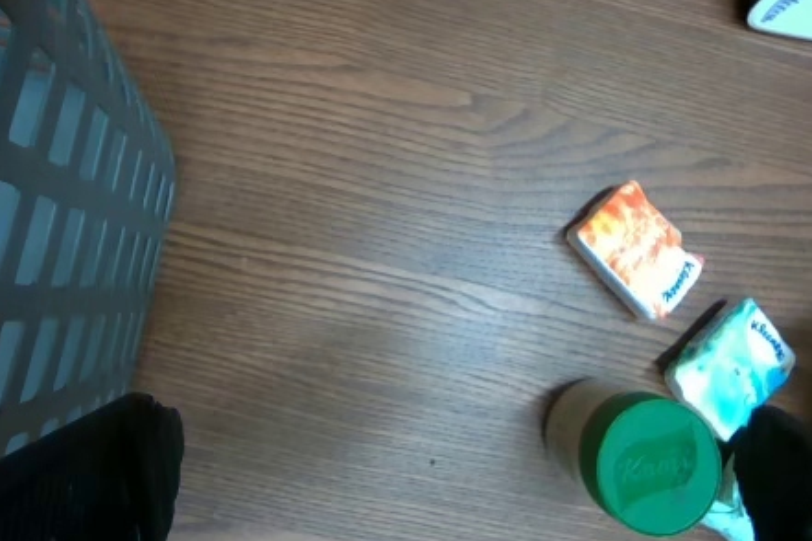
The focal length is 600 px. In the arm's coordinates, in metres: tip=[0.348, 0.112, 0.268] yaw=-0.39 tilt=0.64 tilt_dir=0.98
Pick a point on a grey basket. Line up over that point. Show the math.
Grey basket: pixel (17, 164)
Going straight down, the gripper lands at: (381, 349)
Gap right in the image: about -0.104 m
Gap up in the image: about 0.057 m
Image right, in the arm's axes = (cos(yaw), sin(yaw)) = (cos(-0.39), sin(-0.39)) = (0.925, -0.380)
Image up, in the arm's axes = (-sin(yaw), cos(yaw)) = (0.380, 0.925)
Move = gap right * image right + gap up * image up = -0.104 * (0.925, -0.380) + 0.057 * (0.380, 0.925) = (-0.075, 0.092) m
New position = tip + move = (0.348, 0.112) + (-0.075, 0.092) = (0.273, 0.204) m
Length of the move = sqrt((-0.075)^2 + 0.092^2) = 0.119 m
Lined up already (within 0.02 m)? 0.119 >= 0.02, so no
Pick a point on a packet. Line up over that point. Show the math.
Packet: pixel (626, 241)
Going straight down, the gripper lands at: (381, 349)
Gap right in the image: about 0.146 m
Gap up in the image: about 0.065 m
Image right, in the arm's axes = (cos(yaw), sin(yaw)) = (cos(-0.39), sin(-0.39)) = (0.925, -0.380)
Image up, in the arm's axes = (-sin(yaw), cos(yaw)) = (0.380, 0.925)
Move = gap right * image right + gap up * image up = 0.146 * (0.925, -0.380) + 0.065 * (0.380, 0.925) = (0.160, 0.005) m
New position = tip + move = (0.348, 0.112) + (0.160, 0.005) = (0.508, 0.117) m
Length of the move = sqrt(0.160^2 + 0.005^2) = 0.160 m
Lined up already (within 0.02 m)? 0.160 >= 0.02, so no
